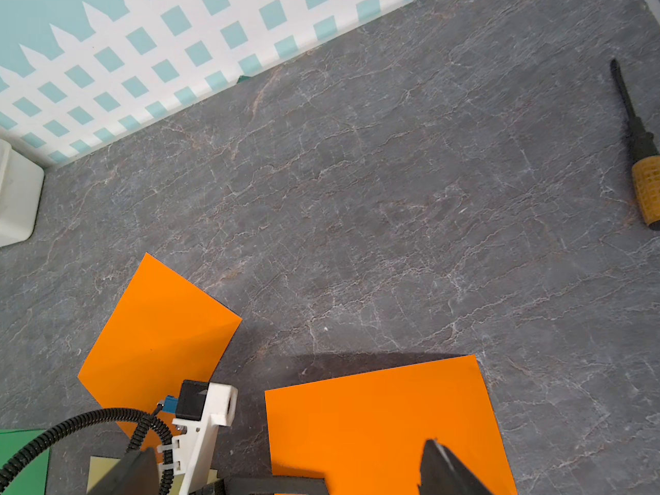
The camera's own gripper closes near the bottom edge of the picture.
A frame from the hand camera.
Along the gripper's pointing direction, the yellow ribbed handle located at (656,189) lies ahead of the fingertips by 8.4 in.
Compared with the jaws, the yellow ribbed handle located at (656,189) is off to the right.
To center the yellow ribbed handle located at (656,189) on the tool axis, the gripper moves 11.6 in right and 1.1 in up.
